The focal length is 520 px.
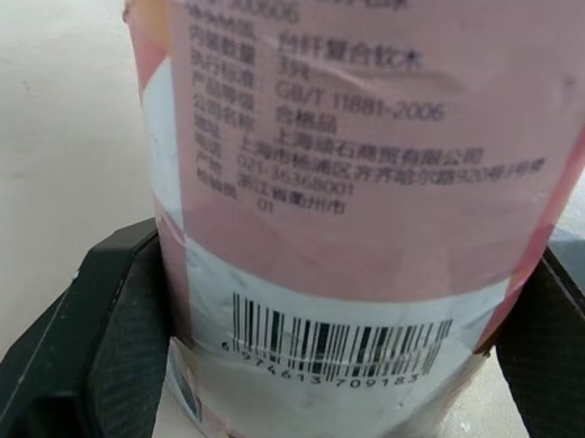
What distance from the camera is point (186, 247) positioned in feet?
0.214

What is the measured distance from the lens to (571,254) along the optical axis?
0.232 ft

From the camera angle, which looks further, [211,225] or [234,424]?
[234,424]

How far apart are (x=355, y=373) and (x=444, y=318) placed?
0.014m

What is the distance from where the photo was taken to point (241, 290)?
0.207 feet

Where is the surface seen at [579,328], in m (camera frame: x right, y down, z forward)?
(0.035, 0.013, 0.064)

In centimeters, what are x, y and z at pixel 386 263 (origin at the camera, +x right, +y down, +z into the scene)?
(1.0, 0.5, 5.7)

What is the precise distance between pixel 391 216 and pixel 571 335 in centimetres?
3.1

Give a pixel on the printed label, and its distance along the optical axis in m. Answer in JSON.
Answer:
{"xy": [331, 94], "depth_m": 0.050}

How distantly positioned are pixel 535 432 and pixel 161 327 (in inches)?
2.27

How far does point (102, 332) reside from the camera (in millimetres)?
61

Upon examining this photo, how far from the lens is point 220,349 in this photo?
0.073m

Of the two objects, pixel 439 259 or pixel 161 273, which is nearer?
pixel 439 259

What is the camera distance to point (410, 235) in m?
0.056

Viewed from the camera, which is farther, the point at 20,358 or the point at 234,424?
the point at 234,424

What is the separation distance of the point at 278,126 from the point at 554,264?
4.4cm

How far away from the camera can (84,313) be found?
64 millimetres

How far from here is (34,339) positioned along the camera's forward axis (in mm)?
62
